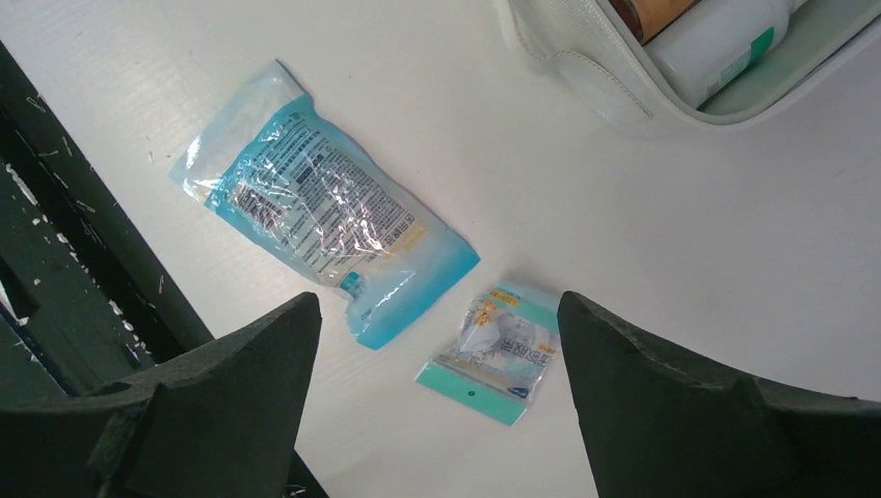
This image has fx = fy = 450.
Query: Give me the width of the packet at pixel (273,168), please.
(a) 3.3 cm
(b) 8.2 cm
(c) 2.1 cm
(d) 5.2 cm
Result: b
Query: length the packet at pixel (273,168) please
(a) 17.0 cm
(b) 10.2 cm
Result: a
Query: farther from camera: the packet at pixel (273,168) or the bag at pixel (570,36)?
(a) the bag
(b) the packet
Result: b
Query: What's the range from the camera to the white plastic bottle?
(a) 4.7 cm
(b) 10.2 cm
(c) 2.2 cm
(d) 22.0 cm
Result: d
